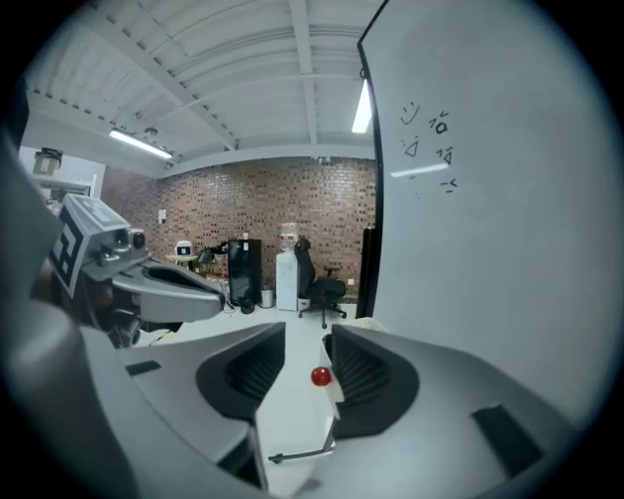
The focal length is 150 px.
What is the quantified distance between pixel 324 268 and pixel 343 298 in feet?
2.015

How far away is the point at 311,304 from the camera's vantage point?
2.146 meters

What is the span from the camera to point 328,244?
2.385 meters

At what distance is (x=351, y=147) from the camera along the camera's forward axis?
7.367 feet

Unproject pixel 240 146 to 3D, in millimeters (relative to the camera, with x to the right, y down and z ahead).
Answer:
(-1367, -1986, 2354)

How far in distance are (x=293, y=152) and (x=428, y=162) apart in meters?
2.682

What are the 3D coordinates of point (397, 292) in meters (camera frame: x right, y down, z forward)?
(0.126, 0.063, 0.199)

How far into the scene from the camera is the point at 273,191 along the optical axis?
92.95 inches

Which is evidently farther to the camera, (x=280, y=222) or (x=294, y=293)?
(x=280, y=222)

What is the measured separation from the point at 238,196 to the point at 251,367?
2830 mm

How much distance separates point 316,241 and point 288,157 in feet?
4.950

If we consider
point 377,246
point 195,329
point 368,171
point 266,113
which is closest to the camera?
point 377,246

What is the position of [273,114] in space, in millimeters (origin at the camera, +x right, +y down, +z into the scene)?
(-551, -1989, 1710)

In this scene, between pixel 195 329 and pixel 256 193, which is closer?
pixel 195 329

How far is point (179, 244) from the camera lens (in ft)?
6.606

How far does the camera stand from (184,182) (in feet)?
7.947

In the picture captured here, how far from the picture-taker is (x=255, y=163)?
233.2cm

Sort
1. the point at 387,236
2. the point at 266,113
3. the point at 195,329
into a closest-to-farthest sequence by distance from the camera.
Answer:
1. the point at 387,236
2. the point at 195,329
3. the point at 266,113

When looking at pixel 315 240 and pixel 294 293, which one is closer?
pixel 294 293

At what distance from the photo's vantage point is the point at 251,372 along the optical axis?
0.213 ft

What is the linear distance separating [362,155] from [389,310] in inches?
108.48

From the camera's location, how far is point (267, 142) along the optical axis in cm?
233.1

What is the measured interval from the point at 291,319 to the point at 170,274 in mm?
1987
